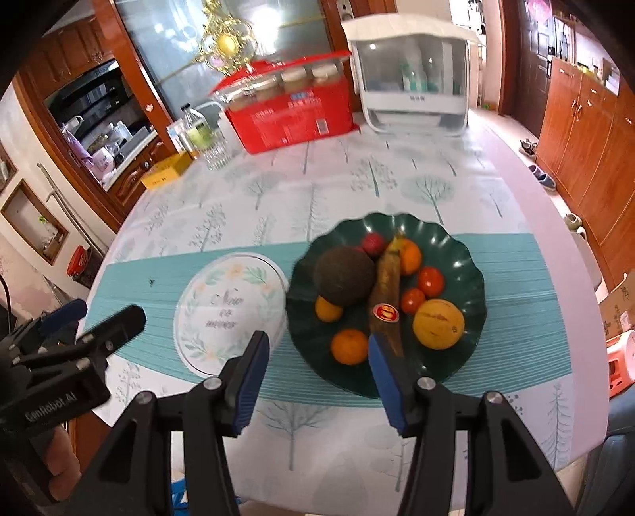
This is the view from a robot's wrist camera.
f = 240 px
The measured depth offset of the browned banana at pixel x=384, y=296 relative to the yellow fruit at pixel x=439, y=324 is 1.6 inches.
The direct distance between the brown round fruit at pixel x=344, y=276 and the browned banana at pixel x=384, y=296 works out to 1.9 inches.
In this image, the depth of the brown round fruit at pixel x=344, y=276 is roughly 9.4 inches.
